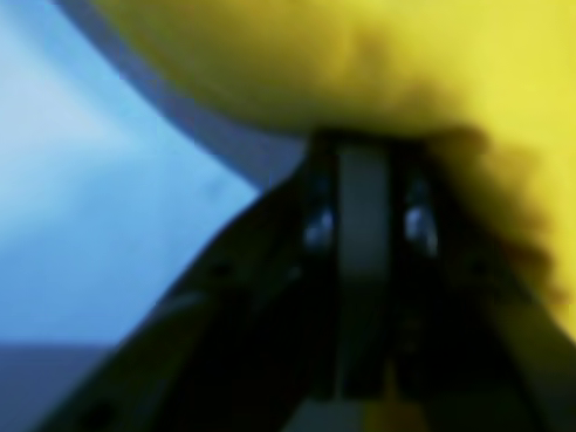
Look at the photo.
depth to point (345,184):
9.5 centimetres.
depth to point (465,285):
8.2 centimetres.
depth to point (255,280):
8.6 centimetres.
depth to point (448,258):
8.8 centimetres.
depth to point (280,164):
11.5 centimetres.
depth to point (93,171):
11.1 centimetres.
